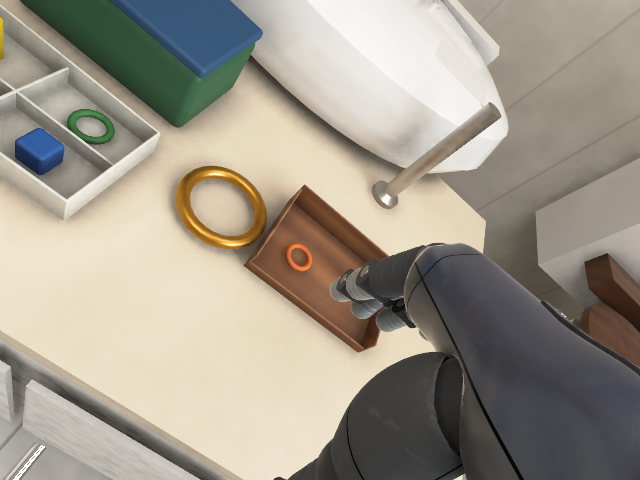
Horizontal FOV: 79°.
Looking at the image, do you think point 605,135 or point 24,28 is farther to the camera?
point 605,135

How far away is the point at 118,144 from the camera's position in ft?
1.367

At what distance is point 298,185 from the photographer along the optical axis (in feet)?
1.825

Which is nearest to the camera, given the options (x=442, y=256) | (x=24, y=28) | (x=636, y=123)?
(x=442, y=256)

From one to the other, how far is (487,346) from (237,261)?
1.248 ft

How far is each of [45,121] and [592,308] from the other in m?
1.143

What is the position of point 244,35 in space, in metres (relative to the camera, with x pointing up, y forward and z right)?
(0.248, 0.466, -0.091)

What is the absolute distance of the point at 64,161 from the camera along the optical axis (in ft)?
1.233

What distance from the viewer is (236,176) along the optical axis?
0.478 meters

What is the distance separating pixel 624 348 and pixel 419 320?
1070mm

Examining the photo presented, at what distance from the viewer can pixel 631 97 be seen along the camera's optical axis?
3.466 ft

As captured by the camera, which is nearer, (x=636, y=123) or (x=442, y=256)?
(x=442, y=256)

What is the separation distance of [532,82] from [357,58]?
2.755 ft

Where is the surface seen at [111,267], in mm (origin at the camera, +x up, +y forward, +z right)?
(-26, 363, -196)

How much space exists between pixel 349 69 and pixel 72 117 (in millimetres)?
348

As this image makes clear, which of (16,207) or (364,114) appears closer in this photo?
(16,207)

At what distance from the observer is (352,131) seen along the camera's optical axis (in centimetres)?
62.6

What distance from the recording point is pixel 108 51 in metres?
0.429

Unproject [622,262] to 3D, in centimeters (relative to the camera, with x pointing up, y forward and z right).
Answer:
(-6.0, 102.8, 80.7)

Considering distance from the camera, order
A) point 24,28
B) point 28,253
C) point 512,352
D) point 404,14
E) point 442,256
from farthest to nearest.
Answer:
point 404,14, point 24,28, point 28,253, point 442,256, point 512,352

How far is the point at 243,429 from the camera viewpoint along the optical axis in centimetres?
36.5

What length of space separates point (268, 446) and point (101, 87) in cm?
40.2

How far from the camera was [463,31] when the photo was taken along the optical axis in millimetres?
780
